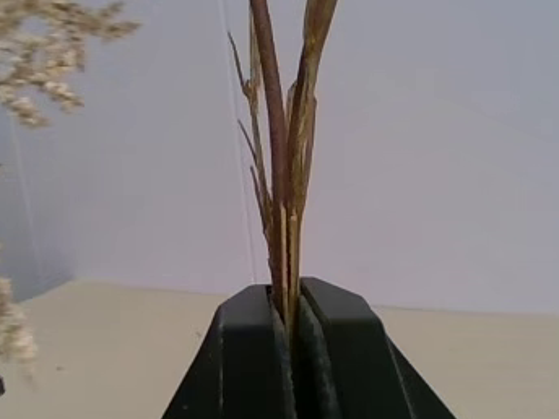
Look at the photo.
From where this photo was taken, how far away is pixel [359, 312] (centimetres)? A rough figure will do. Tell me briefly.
In this image, the depth of pixel [359, 312] is roughly 8 centimetres.
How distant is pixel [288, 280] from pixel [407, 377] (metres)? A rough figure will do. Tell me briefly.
Pixel [407, 377] and pixel [288, 280] are 0.03 metres apart.
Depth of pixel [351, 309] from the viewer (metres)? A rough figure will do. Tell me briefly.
Pixel [351, 309] sits 0.08 metres from the camera.
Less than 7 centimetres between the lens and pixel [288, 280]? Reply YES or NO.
NO.
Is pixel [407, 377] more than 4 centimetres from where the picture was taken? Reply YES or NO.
YES.
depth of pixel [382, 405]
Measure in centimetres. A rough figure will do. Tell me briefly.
Pixel [382, 405] lies at roughly 7 centimetres from the camera.
